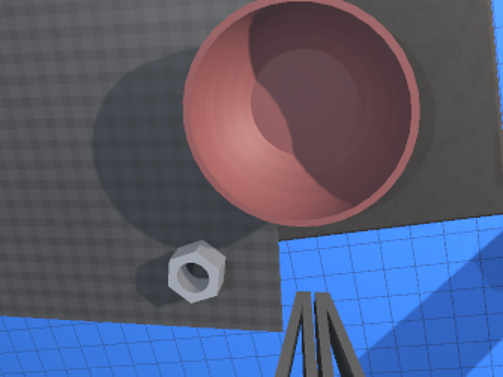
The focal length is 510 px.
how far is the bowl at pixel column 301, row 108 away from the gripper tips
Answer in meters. 0.122 m
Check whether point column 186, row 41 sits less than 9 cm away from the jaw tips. No
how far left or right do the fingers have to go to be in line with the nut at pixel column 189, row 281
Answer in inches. Left by 2.1 in
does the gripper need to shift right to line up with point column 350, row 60 Yes
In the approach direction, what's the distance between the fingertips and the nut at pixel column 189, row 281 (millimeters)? 101 mm
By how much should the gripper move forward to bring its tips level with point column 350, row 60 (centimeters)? 12.2 cm
